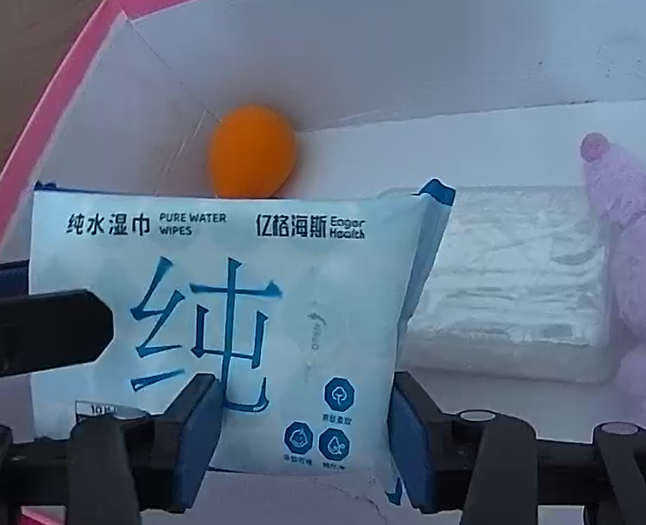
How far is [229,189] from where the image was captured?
288 millimetres

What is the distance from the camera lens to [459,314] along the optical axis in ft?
0.68

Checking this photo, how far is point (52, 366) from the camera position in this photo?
14.3 centimetres

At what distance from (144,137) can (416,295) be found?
0.598ft

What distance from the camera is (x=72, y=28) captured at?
293 millimetres

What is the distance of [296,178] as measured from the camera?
30.2cm

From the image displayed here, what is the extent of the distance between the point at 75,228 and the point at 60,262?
1.1 centimetres

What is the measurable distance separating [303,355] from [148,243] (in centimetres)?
4.7

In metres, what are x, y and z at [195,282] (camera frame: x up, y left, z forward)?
(-0.005, 0.029, 0.147)

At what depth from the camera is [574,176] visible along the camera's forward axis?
0.781 feet

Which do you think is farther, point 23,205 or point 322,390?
point 23,205

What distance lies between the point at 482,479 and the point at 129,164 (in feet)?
0.76

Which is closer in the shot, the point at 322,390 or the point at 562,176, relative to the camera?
the point at 322,390

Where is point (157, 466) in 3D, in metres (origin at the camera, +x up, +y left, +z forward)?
(-0.031, 0.025, 0.092)

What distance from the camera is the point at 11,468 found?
0.269ft

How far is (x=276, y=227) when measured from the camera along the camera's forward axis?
0.474 feet

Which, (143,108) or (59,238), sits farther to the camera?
(143,108)

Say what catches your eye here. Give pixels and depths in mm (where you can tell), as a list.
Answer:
- clear-wrapped white packet (513, 292)
- orange egg-shaped sponge (253, 150): 283 mm
